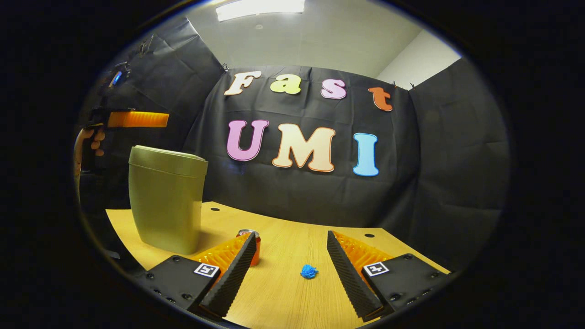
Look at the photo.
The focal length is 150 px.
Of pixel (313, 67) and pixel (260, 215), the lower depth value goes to pixel (260, 215).
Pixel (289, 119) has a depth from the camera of 0.906 metres.
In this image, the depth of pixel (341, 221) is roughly 0.768 metres.
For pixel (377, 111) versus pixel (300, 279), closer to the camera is pixel (300, 279).
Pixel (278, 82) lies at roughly 0.997 metres from the camera.
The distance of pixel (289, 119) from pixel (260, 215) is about 0.707 metres.
